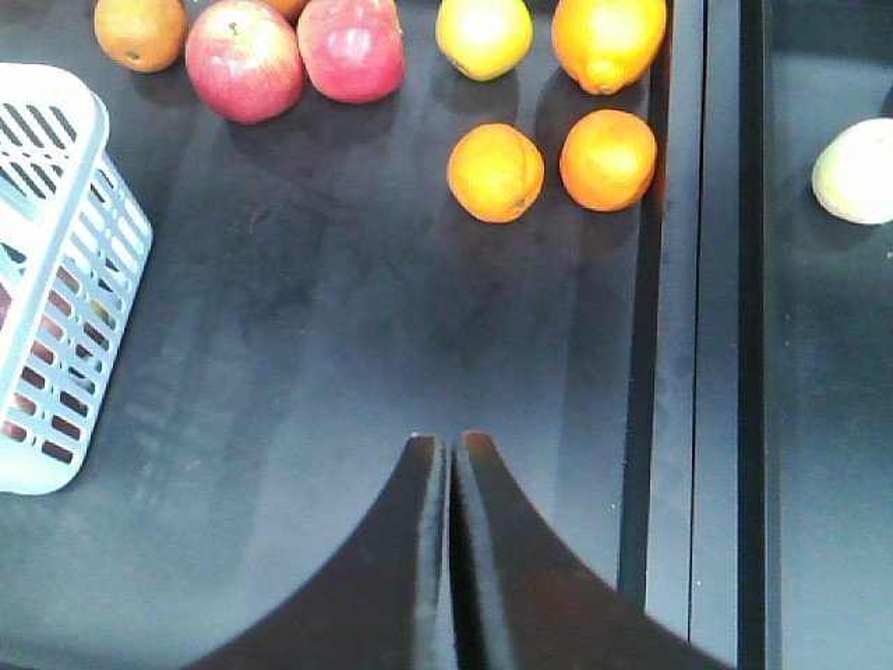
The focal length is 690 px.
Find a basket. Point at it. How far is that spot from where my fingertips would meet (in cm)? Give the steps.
Where the fingertips would meet: pixel (448, 486), depth ≈ 12.0 cm
Basket: pixel (76, 233), depth ≈ 44.5 cm
Forward = object depth − fingertip depth = 44.5 − 12.0 = 32.5 cm
Right of the fingertips ≈ -23.7 cm
Down from the fingertips ≈ -8.1 cm
Total distance = √(forward² + right² + down²) = √(32.5² + (-23.7)² + (-8.1)²) = 41.0 cm
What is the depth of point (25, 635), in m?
0.447
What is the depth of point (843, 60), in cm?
62.7
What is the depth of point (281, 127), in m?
0.614
